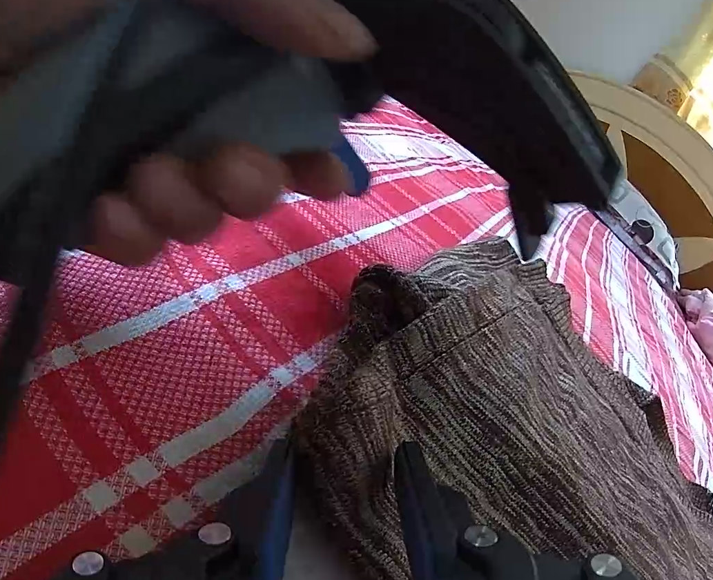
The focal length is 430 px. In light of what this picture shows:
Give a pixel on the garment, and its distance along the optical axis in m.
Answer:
(532, 420), 0.161 m

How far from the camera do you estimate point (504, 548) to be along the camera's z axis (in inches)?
2.61

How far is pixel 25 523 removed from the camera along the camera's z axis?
0.206 feet

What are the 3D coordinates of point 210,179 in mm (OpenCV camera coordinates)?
(-33, -26, 90)

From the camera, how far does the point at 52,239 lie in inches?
2.69

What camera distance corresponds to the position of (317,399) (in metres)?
0.131

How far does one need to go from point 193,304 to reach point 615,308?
508mm

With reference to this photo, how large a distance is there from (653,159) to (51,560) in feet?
5.902

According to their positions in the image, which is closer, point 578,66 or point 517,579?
point 517,579

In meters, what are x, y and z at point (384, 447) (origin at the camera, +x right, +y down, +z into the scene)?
(0.009, 0.049, 0.127)

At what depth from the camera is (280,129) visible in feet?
0.325

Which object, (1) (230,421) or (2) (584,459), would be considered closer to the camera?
(1) (230,421)

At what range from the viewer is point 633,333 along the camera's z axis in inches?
18.17

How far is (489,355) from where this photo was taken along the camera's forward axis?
0.577 ft

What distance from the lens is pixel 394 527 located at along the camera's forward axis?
110 millimetres

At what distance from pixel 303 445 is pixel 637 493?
186 mm

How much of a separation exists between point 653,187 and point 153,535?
1759 millimetres

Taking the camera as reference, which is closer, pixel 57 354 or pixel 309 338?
pixel 57 354
